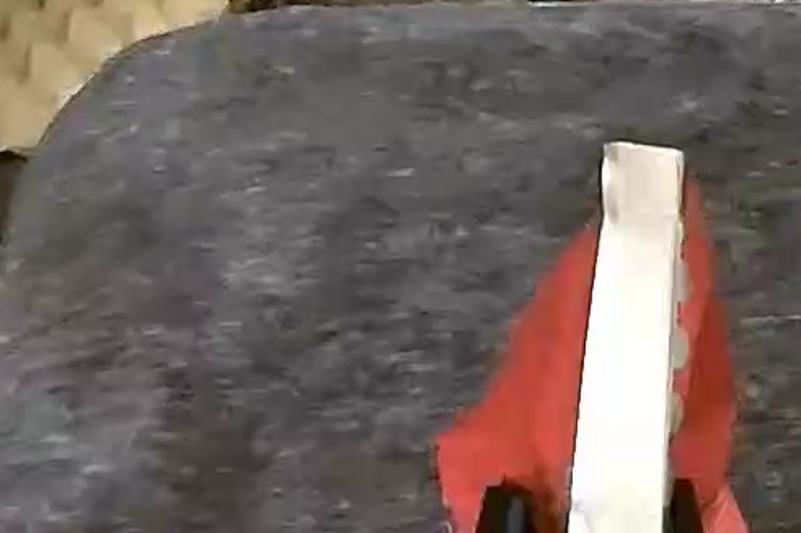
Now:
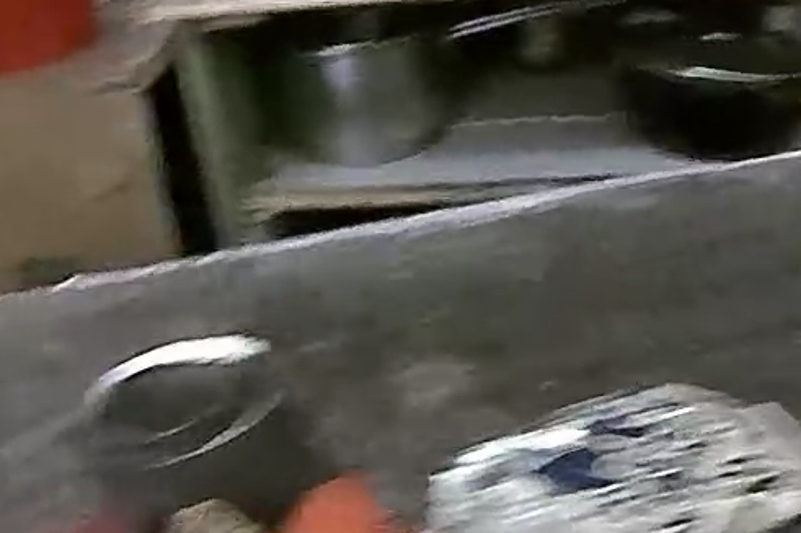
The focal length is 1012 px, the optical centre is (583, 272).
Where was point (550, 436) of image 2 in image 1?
out of view
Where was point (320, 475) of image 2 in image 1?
out of view
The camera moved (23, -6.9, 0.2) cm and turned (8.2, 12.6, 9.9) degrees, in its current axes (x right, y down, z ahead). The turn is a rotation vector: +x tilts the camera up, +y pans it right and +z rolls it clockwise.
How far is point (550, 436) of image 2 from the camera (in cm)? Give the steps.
In image 1: out of view, so can't triangulate
Estimated depth ≈ 34.1 cm
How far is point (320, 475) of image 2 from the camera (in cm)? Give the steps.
In image 1: out of view, so can't triangulate
Estimated depth ≈ 29.7 cm
